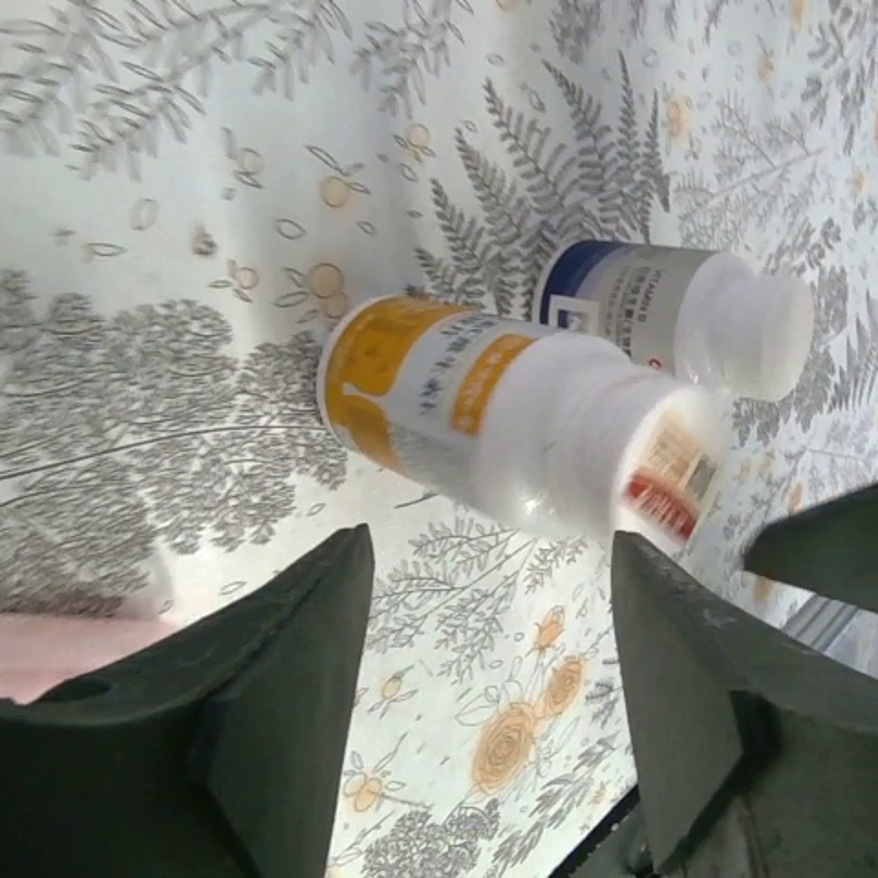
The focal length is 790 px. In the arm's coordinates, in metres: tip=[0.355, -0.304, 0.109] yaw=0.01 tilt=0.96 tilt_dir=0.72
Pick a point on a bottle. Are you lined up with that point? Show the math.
Bottle: pixel (498, 406)
Where the gripper would land, going straight down: (229, 444)
Error right in the image ≈ 0.029 m
Error up in the image ≈ 0.018 m
Image right, in the arm's axes = (cos(yaw), sin(yaw)) = (cos(0.01), sin(0.01)) = (1.000, 0.010)
Image up, in the arm's axes = (-sin(yaw), cos(yaw)) = (-0.010, 1.000)
Move = error right · image right + error up · image up = 0.029 · (1.000, 0.010) + 0.018 · (-0.010, 1.000) = (0.029, 0.018) m
New position = tip + move = (0.355, -0.304) + (0.029, 0.018) = (0.384, -0.286) m
Length of the move = √(0.029² + 0.018²) = 0.034 m
Lined up (within 0.02 m)? 0.034 ≥ 0.02, so no
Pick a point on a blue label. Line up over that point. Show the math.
Blue label: pixel (584, 255)
Where the gripper would land, going straight down: (229, 444)
Error right in the image ≈ 0.130 m
Error up in the image ≈ 0.044 m
Image right, in the arm's axes = (cos(yaw), sin(yaw)) = (cos(0.01), sin(0.01)) = (1.000, 0.010)
Image up, in the arm's axes = (-sin(yaw), cos(yaw)) = (-0.010, 1.000)
Move = error right · image right + error up · image up = 0.130 · (1.000, 0.010) + 0.044 · (-0.010, 1.000) = (0.130, 0.045) m
New position = tip + move = (0.355, -0.304) + (0.130, 0.045) = (0.485, -0.259) m
Length of the move = √(0.130² + 0.045²) = 0.138 m
Lined up before moving (within 0.02 m)? 0.138 ≥ 0.02, so no
